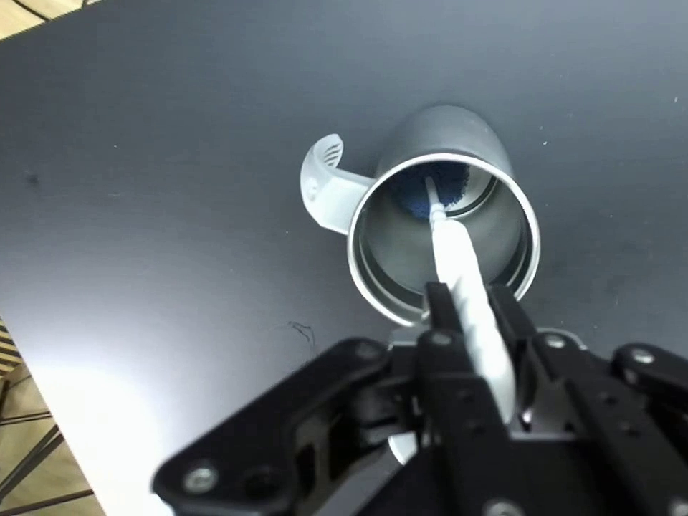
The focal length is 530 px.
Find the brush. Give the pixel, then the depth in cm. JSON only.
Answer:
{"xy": [461, 268], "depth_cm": 17.2}

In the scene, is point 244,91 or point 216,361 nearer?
point 244,91

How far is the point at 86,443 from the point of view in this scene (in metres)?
0.626

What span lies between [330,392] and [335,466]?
0.067ft

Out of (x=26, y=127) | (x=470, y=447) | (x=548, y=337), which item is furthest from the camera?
(x=26, y=127)

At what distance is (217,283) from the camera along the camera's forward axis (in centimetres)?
52.4

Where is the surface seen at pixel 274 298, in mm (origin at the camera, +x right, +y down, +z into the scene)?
(-67, 40, 518)

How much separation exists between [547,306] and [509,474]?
0.427 meters

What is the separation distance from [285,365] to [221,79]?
11.03 inches

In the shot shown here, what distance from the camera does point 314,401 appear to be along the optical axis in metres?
0.102

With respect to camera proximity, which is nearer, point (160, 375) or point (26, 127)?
point (26, 127)

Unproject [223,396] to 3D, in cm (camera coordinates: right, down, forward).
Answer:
(-12.7, 14.8, 56.9)

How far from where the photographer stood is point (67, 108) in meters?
0.493

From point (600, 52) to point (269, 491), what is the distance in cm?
42.1

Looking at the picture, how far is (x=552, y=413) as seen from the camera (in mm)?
108

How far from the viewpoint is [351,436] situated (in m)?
0.123

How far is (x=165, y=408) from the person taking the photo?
58.9cm

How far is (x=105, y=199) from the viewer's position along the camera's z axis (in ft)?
1.693

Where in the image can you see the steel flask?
(397,251)
